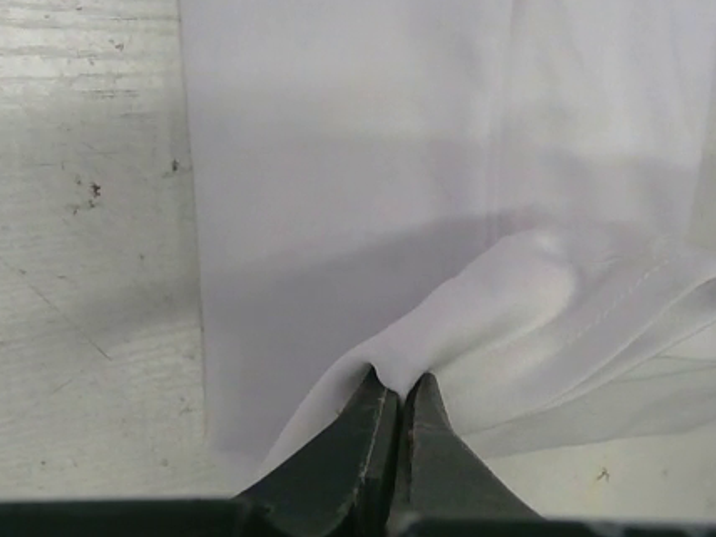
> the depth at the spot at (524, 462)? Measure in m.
0.291 meters
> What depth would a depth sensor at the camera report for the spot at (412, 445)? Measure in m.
0.095 meters
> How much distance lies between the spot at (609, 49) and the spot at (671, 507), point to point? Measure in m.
0.246 meters
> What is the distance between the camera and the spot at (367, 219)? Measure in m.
0.237 meters
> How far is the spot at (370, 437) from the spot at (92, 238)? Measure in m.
0.138 meters
